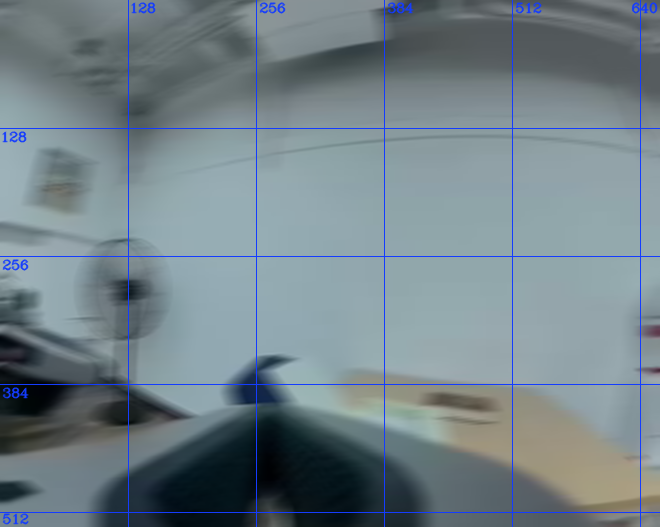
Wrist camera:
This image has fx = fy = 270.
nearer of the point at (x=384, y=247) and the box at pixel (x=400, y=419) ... box at pixel (x=400, y=419)
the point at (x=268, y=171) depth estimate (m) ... 1.82
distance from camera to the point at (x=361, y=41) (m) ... 1.57
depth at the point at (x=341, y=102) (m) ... 1.77
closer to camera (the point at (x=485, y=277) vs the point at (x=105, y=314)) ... point at (x=485, y=277)
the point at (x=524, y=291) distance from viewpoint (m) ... 1.31
